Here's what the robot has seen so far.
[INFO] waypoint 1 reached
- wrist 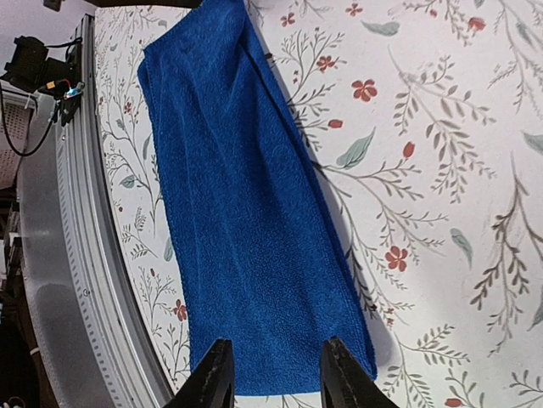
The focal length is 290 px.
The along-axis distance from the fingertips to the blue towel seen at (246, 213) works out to ten centimetres.
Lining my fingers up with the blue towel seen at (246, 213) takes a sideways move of two centimetres to the left.
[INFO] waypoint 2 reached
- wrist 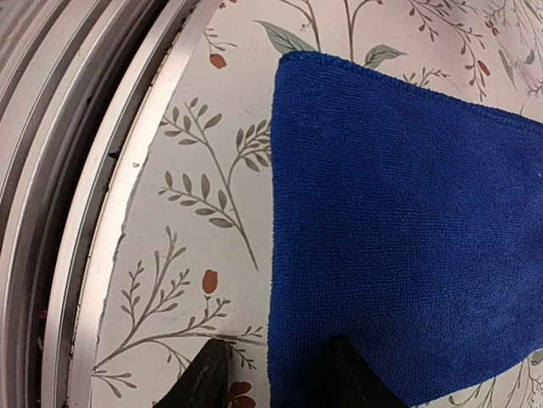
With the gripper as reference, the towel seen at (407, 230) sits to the right.
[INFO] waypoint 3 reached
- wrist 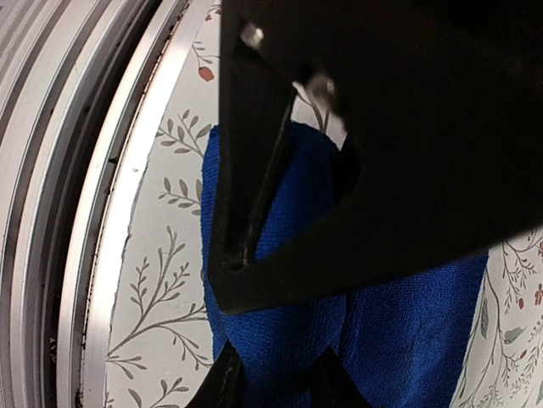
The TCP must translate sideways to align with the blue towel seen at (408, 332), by six centimetres to the right.
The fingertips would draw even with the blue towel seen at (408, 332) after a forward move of two centimetres.
